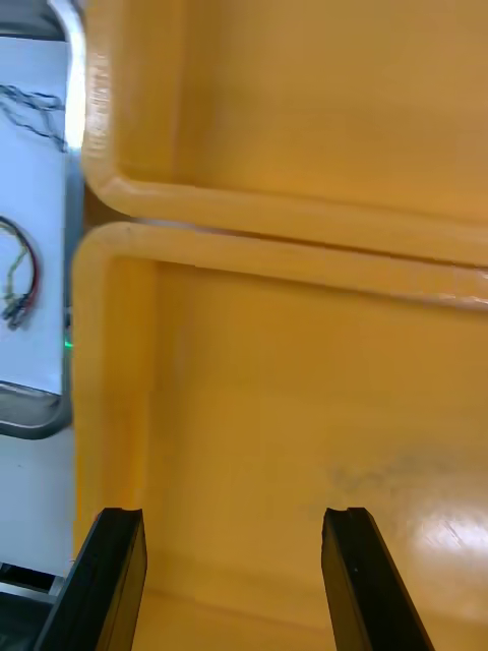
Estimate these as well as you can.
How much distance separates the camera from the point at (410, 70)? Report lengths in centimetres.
approx. 20.0 centimetres
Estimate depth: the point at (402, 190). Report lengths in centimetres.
approx. 21.5 centimetres
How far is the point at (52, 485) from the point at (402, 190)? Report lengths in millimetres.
approx. 317 millimetres
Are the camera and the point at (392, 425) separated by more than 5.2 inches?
yes
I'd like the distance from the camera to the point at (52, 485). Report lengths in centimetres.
approx. 30.7 centimetres
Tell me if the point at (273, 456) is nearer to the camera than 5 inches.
no
